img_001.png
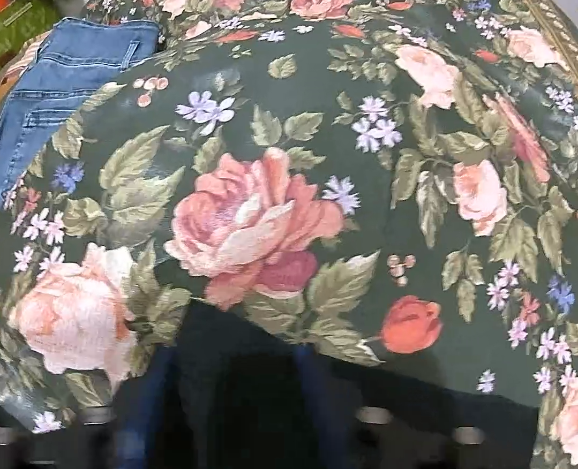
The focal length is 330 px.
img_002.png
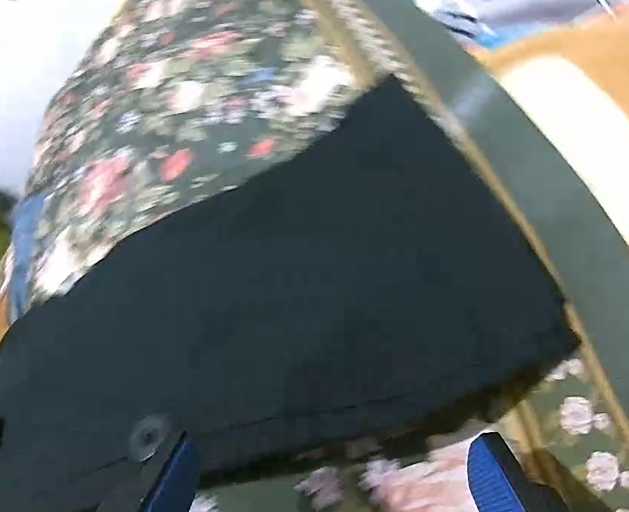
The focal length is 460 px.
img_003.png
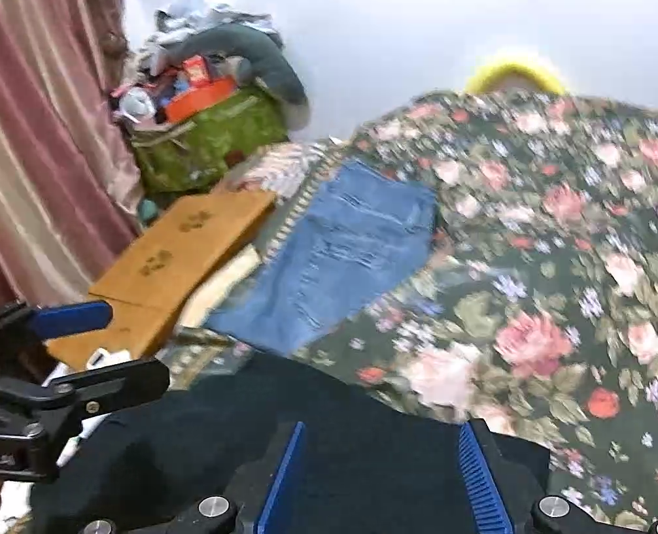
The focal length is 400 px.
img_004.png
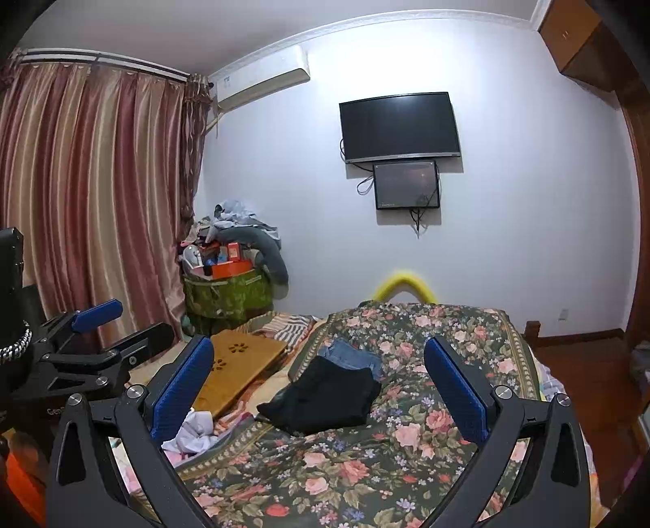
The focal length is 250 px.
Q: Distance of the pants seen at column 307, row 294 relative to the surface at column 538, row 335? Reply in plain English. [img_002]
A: Straight-line distance, the surface at column 538, row 335 to the pants seen at column 307, row 294: 0.081 metres.
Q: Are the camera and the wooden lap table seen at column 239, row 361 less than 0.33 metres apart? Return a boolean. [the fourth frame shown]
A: false
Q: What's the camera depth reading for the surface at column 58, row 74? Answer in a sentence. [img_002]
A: Measured from the camera, the surface at column 58, row 74 is 1.372 metres away.
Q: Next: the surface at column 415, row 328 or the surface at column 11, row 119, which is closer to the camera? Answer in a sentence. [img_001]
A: Comparing how far the surface at column 415, row 328 and the surface at column 11, row 119 are from the camera, the nearer is the surface at column 415, row 328.
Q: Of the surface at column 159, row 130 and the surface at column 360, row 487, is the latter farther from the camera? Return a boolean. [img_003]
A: false
